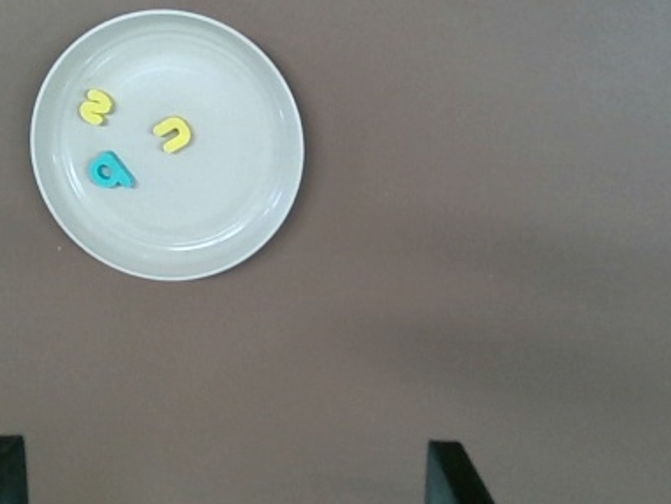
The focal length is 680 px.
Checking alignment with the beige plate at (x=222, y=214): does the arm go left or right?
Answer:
left
